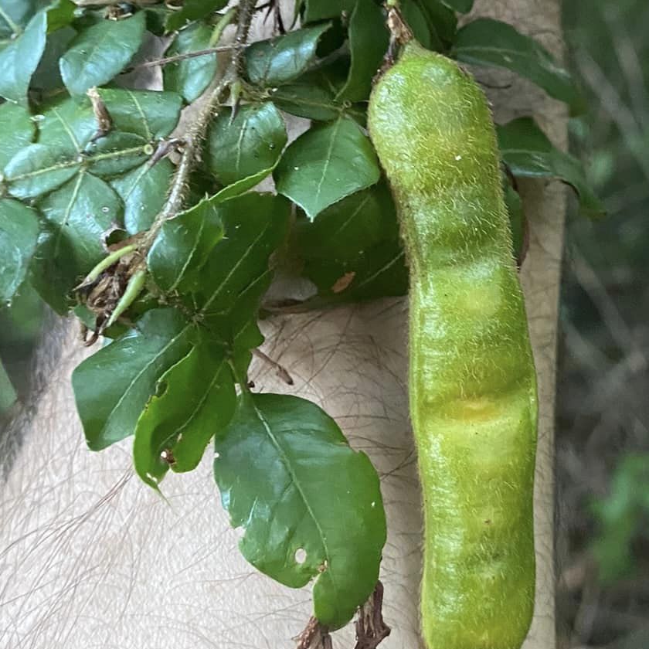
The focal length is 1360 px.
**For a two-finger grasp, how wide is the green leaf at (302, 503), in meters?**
0.03 meters.

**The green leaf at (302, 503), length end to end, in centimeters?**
4 centimeters.

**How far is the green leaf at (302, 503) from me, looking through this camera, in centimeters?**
23 centimeters.

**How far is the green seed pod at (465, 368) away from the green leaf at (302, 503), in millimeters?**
48 millimeters.

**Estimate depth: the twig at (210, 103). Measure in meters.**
0.24 meters.

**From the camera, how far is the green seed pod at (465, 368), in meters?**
0.27 meters.

